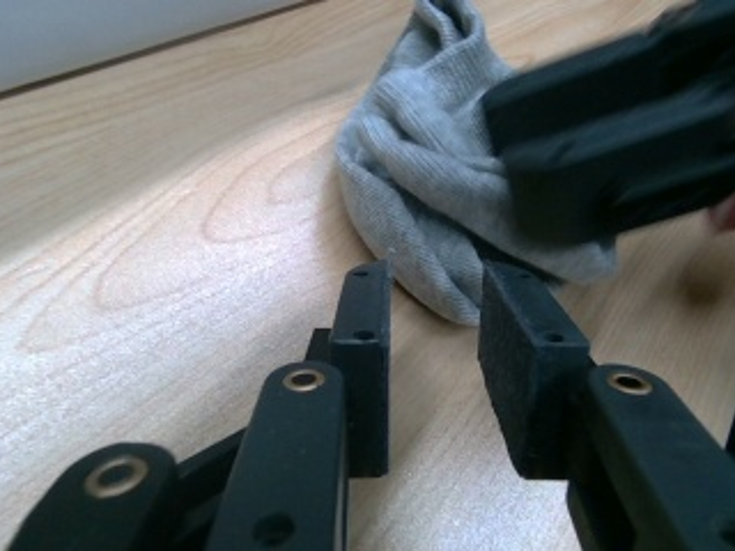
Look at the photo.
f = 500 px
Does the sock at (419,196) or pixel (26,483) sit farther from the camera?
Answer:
I think the sock at (419,196).
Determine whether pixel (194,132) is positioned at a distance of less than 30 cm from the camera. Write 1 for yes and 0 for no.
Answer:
1
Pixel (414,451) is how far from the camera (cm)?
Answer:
Somewhere near 11.0 cm.
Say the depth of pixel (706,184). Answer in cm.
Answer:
Depth: 8.1 cm.
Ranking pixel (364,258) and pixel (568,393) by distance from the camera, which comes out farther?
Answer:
Pixel (364,258) is farther.
